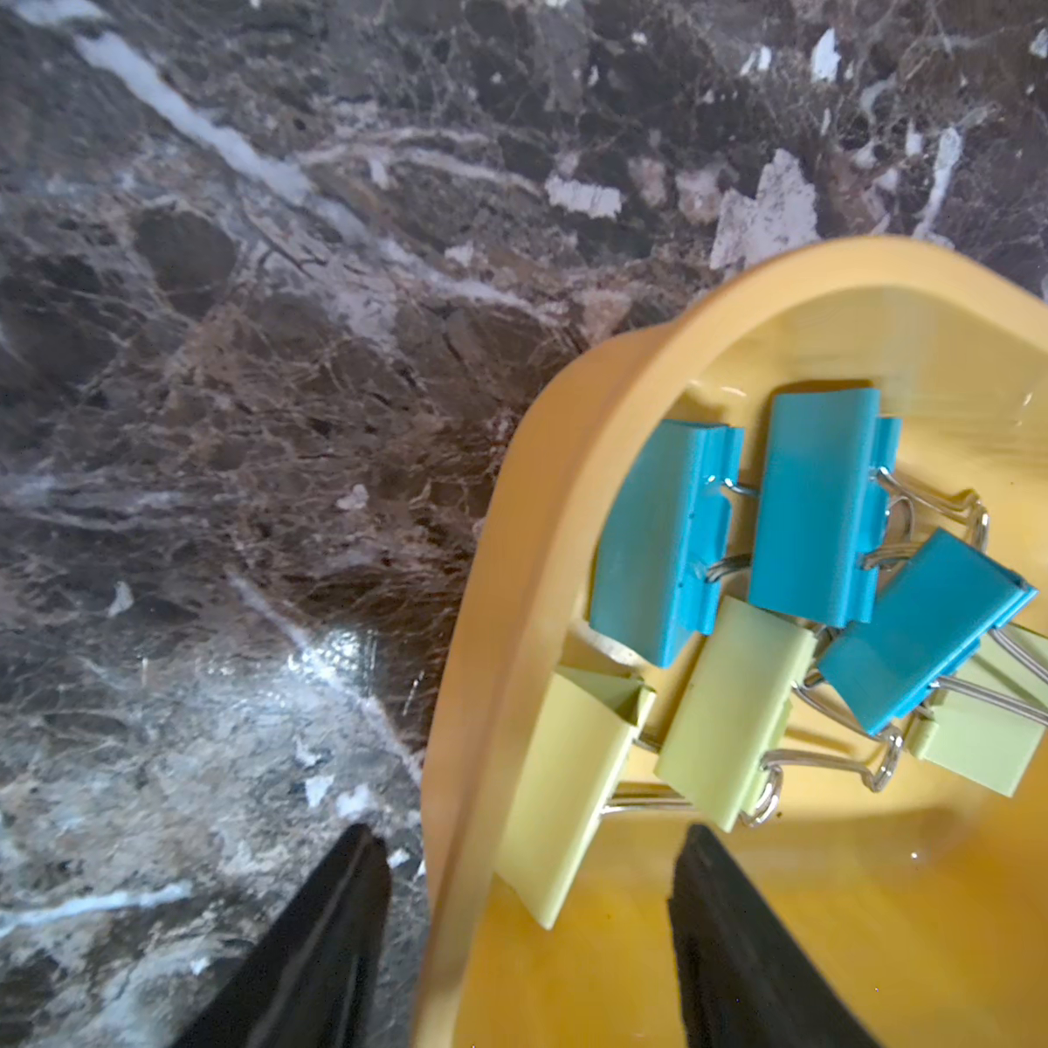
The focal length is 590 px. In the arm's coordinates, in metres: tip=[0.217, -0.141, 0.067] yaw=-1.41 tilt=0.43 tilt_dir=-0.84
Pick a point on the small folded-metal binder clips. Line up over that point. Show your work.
Small folded-metal binder clips: pixel (810, 507)
Spot straight below the gripper: (452, 684)
Offset right in the image ≈ 0.079 m
Offset up in the image ≈ 0.042 m
Image right, in the arm's axes = (cos(yaw), sin(yaw)) = (cos(-1.41), sin(-1.41)) = (0.160, -0.987)
Image up, in the arm's axes = (-sin(yaw), cos(yaw)) = (0.987, 0.160)
Move = offset right · image right + offset up · image up = 0.079 · (0.160, -0.987) + 0.042 · (0.987, 0.160) = (0.054, -0.071) m
Goal = tip + move = (0.217, -0.141) + (0.054, -0.071) = (0.271, -0.212) m
Distance to move = √(0.054² + (-0.071)²) = 0.089 m
Lined up already (within 0.02 m)? 0.089 ≥ 0.02, so no
